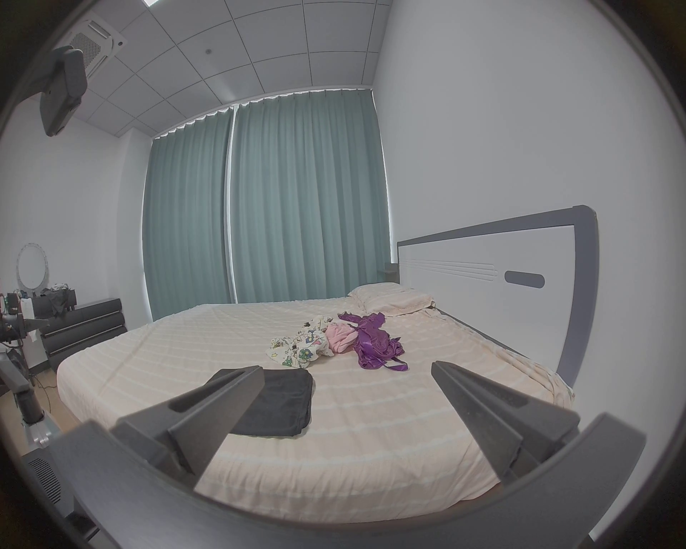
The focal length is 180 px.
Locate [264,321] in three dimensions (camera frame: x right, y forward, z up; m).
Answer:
(-0.492, 1.091, -0.294)

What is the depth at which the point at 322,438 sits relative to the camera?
309 mm

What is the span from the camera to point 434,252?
39.67 inches

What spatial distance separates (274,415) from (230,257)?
6.480ft

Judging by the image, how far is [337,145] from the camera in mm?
1827

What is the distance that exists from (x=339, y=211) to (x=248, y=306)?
1.31 metres

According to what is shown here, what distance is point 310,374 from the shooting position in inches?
20.71

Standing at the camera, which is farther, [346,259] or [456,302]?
[346,259]

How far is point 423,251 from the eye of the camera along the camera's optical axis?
3.804 ft

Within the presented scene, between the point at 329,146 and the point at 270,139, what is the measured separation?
0.72 meters

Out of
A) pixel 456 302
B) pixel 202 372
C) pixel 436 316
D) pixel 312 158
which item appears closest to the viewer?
pixel 202 372

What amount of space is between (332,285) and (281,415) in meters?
1.66

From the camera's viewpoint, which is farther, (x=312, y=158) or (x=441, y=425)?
(x=312, y=158)

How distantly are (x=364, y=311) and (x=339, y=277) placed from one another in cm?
91.6

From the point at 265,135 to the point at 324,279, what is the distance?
1.86 metres

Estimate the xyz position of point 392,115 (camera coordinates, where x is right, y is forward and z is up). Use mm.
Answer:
(467, 1374, 1488)

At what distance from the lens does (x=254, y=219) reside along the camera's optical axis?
73.78 inches

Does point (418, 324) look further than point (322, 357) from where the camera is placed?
Yes

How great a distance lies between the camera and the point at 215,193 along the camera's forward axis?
1808 millimetres

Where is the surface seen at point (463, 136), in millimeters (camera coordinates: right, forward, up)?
(534, 607, 611)

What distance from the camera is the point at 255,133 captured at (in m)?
1.76

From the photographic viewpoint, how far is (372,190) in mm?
1902

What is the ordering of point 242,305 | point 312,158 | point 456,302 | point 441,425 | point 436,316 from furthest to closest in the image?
point 312,158 > point 242,305 > point 436,316 > point 456,302 > point 441,425
